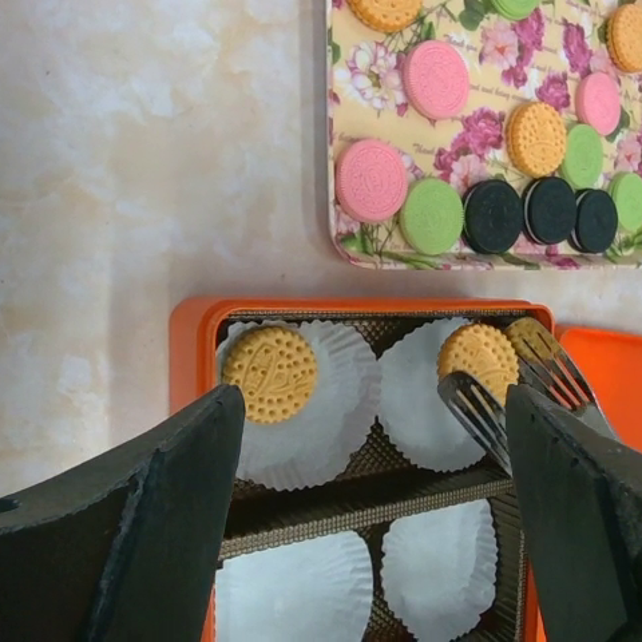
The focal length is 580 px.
lateral correction for the floral tray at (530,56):
right
the black cookie at (494,207) lateral position vs fingertips:
right by 0.075 metres
lateral gap from the fingertips to the orange cookie at (538,133):
right by 0.107 metres
